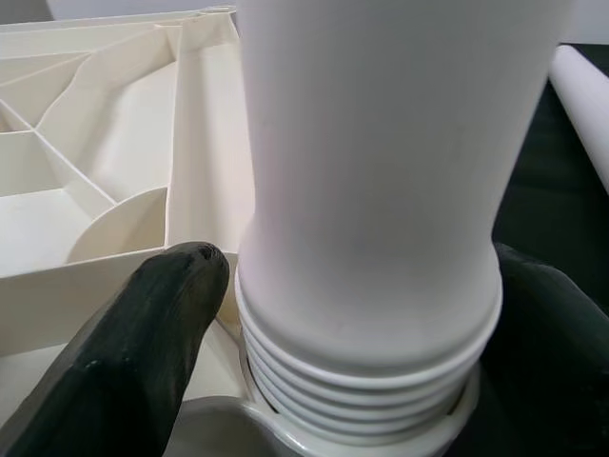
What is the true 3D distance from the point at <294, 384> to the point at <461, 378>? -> 28 mm
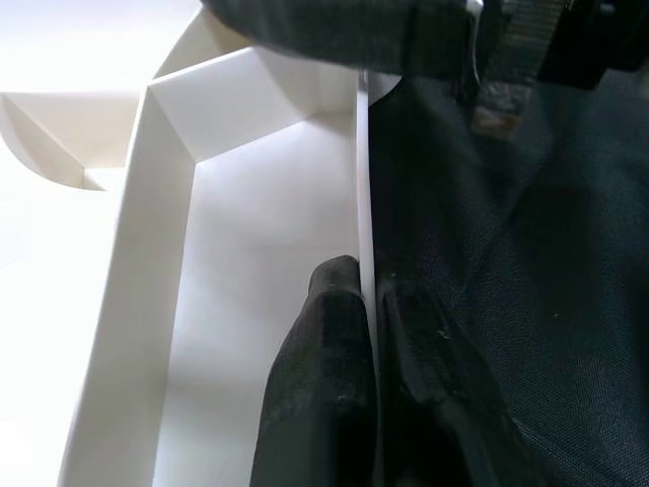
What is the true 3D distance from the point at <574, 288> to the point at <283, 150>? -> 110 mm
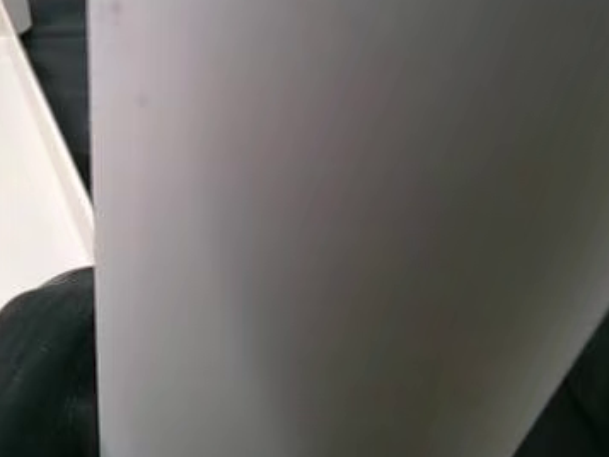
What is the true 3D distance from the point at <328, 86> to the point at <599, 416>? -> 53 mm
